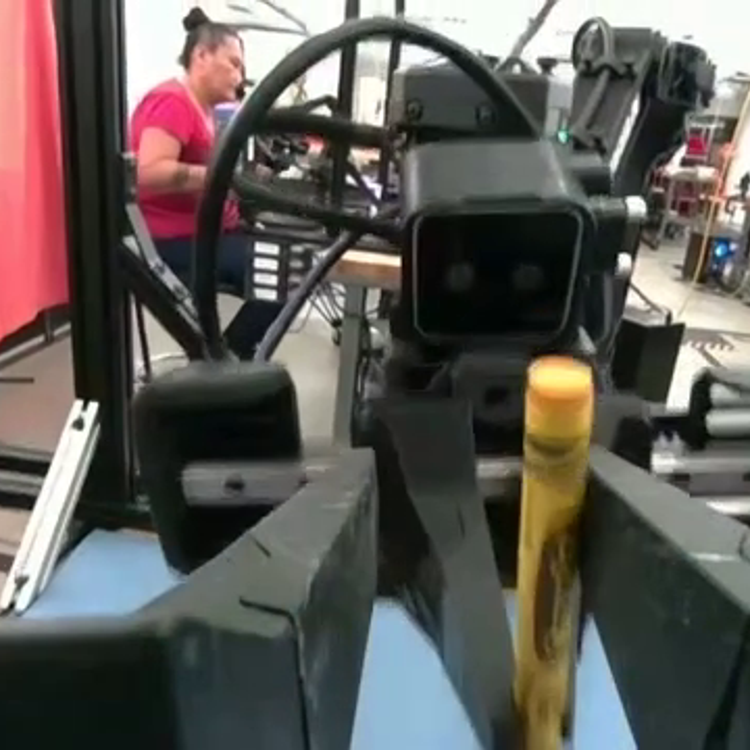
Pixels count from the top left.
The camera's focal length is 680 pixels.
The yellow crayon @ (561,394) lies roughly 3.0 centimetres from the fingertips.
